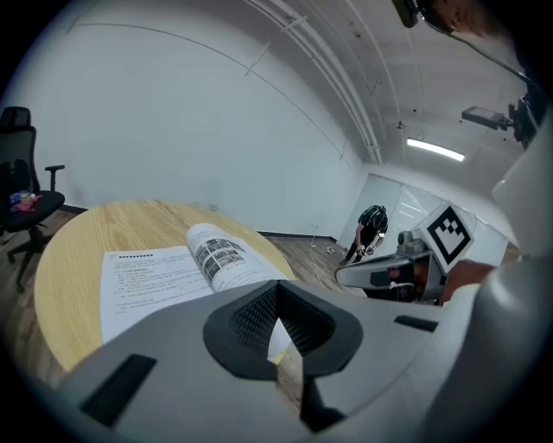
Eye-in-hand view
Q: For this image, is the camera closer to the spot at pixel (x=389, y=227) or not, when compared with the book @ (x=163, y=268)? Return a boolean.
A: False
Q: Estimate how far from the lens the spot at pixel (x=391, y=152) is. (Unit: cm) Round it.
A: Depth: 284 centimetres.
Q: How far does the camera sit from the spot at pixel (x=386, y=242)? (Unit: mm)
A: Somewhere near 2905 millimetres.
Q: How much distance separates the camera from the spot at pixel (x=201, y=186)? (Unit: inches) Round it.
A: 55 inches.
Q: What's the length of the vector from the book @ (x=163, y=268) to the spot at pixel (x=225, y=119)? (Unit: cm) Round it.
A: Around 164 centimetres, point to point.
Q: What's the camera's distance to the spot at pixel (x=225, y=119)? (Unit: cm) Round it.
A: That's 121 centimetres.
